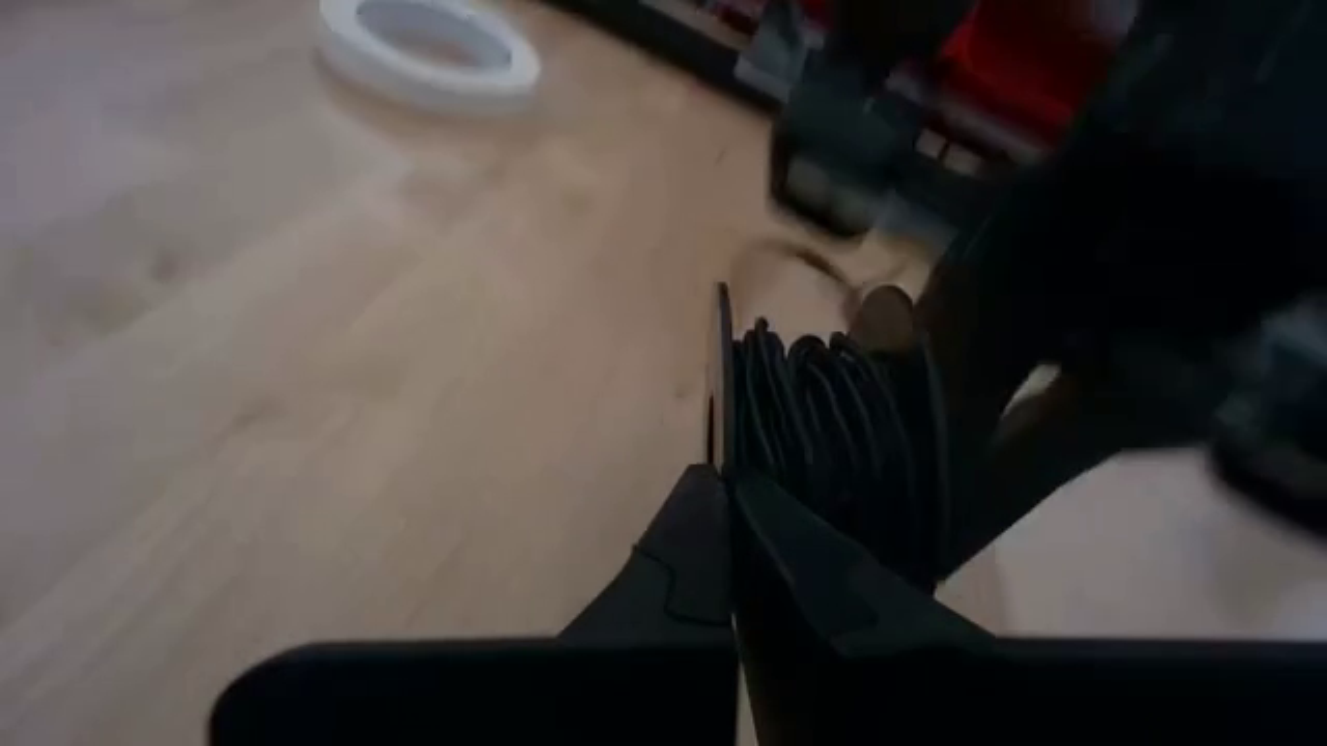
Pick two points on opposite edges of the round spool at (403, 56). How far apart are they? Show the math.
Real size ≈ 11.2 cm
Endpoints: (324, 56), (538, 56)
Size in pixels = 538 - 324 = 214 px
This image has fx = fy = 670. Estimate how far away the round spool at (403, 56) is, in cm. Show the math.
Depth = focal length · real size / size in pixels = 670 · 11.2 / 214 = 35.1 cm
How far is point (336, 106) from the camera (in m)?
0.307
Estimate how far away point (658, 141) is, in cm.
41.8
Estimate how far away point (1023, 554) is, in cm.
27.9
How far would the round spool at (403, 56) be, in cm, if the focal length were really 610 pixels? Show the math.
Depth = focal length · real size / size in pixels = 610 · 11.2 / 214 = 31.9 cm
